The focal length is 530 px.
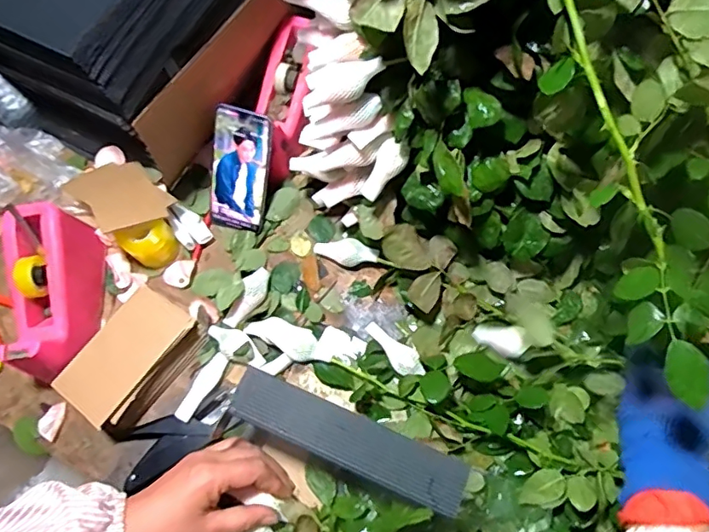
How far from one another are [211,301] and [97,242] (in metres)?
0.19

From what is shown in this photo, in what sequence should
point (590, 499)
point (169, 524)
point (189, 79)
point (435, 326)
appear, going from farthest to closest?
point (435, 326)
point (189, 79)
point (590, 499)
point (169, 524)

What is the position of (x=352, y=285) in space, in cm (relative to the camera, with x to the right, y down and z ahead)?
(-0.2, 2.5, 69.2)

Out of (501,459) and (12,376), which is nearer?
(501,459)

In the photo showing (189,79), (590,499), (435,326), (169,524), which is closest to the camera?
(169,524)

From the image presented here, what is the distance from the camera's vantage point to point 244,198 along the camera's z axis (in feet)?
2.29

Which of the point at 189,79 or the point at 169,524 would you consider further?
the point at 189,79

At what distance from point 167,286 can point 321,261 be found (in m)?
0.21

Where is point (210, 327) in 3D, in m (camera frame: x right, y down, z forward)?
(-0.178, 0.077, 0.660)

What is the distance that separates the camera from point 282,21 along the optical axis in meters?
0.70

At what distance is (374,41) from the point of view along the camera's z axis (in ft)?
1.49

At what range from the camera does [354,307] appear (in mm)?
681

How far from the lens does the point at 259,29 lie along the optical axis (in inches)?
25.88

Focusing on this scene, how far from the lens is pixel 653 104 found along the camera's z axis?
0.37m

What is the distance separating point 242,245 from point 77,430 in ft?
1.01

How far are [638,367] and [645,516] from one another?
13.5 cm

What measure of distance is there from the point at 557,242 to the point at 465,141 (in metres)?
0.16

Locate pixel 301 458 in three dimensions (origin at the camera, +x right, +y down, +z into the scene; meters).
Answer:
(-0.054, 0.195, 0.536)

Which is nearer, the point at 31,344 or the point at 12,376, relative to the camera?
the point at 31,344

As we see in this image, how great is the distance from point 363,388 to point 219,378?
0.603ft

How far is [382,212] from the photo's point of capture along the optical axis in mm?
626

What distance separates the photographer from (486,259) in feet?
2.13

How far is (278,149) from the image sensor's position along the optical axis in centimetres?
68.6
